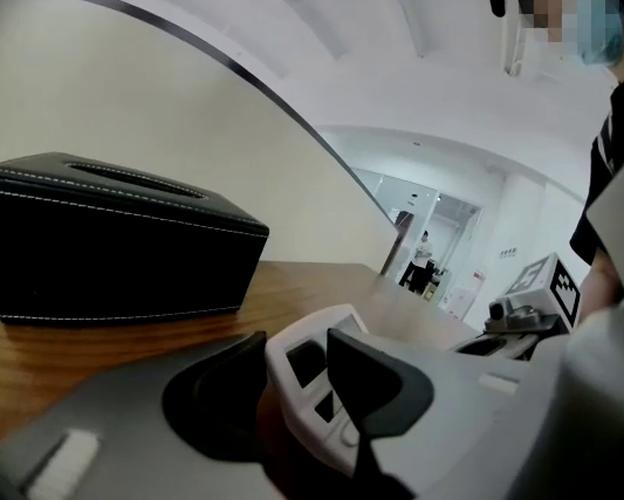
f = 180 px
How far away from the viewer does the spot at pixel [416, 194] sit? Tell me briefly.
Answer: The spot at pixel [416, 194] appears at a camera distance of 132 in.
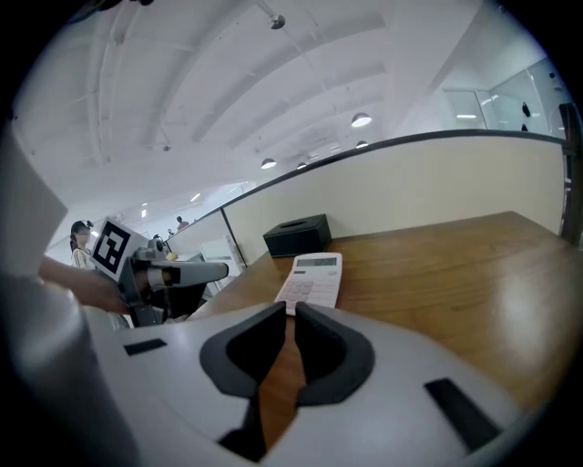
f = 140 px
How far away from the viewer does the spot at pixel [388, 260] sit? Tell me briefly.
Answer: The spot at pixel [388, 260] appears at a camera distance of 11 in.
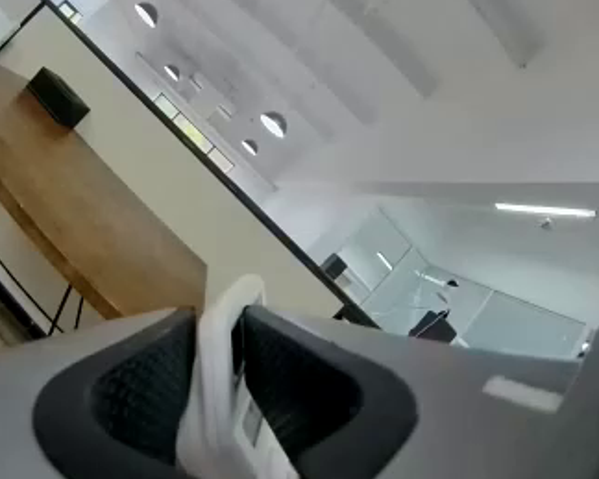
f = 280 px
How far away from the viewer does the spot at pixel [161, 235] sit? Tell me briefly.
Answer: The spot at pixel [161, 235] appears at a camera distance of 31 in.
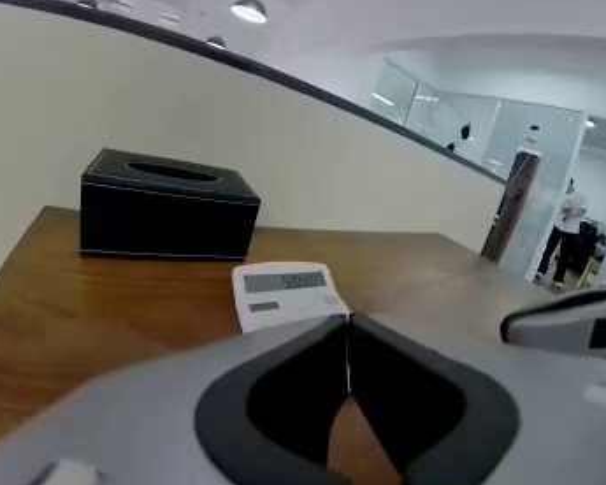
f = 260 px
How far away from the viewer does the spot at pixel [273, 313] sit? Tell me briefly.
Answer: The spot at pixel [273, 313] appears at a camera distance of 10 in.
